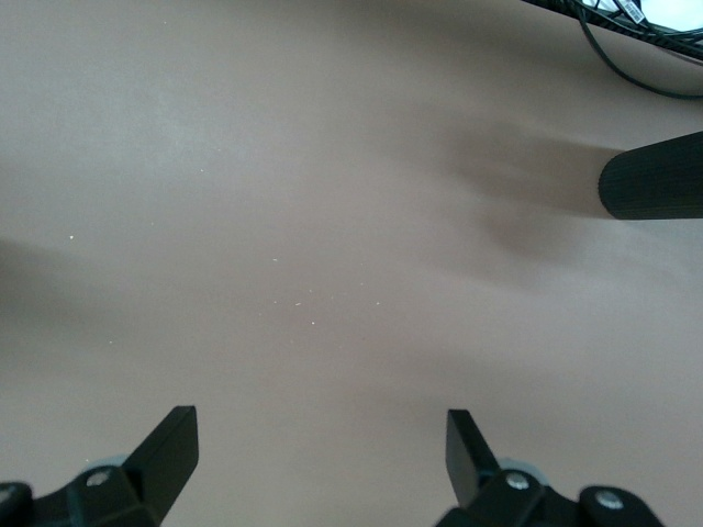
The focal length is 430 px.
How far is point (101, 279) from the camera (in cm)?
56.1
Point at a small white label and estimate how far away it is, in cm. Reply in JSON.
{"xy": [638, 19], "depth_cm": 56.9}
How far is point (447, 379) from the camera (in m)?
0.601
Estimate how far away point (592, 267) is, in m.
0.599
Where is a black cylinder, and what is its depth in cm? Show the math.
Location: (653, 181)
Edges: (650, 146), (650, 219)
Size in the image = 219 - 146 = 73 px
Physical size: about 8.6 cm
Depth = focal length * physical size / size in the image = 430 * 8.6 / 73 = 50.7 cm
